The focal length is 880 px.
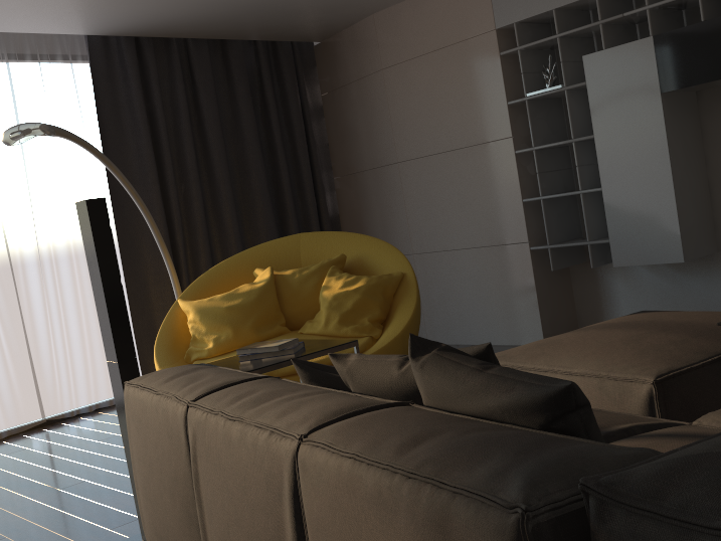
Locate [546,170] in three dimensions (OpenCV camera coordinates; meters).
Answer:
(1.21, -0.65, 5.65)

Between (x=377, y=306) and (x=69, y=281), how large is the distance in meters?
2.54

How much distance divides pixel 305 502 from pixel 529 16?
14.5 feet

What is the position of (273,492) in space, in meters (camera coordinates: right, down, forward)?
(-0.18, 0.46, 1.84)

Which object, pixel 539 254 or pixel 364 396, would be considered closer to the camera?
pixel 364 396

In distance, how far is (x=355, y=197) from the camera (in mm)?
7295

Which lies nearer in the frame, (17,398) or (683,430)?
(683,430)

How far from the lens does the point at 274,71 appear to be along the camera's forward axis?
724 centimetres

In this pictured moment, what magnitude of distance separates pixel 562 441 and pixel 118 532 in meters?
2.64

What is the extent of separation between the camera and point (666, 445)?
194 centimetres

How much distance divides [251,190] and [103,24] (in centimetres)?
172

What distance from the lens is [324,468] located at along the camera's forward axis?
1617 mm

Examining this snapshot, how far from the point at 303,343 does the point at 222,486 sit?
160cm

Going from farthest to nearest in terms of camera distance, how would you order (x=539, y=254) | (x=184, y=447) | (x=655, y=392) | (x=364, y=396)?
(x=539, y=254) → (x=655, y=392) → (x=184, y=447) → (x=364, y=396)

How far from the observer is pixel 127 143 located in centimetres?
631

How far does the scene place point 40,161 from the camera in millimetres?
6269

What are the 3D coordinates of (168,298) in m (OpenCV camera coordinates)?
(-1.34, 0.19, 6.36)

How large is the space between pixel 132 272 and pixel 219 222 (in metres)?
0.85

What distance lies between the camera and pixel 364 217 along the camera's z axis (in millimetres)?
7225

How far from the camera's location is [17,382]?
6021mm

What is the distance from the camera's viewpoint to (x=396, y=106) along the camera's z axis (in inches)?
257

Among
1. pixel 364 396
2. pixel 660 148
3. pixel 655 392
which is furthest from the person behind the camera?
pixel 660 148

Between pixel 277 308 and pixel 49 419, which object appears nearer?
pixel 277 308
